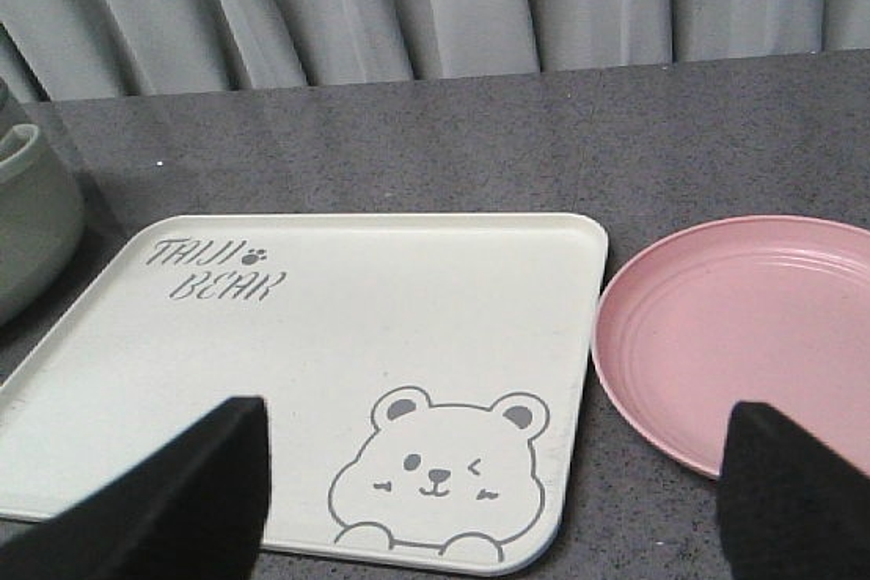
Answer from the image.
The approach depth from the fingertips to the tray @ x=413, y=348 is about 33.4 centimetres.
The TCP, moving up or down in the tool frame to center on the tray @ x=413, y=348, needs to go 15.4 centimetres down.
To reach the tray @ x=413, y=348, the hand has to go left.
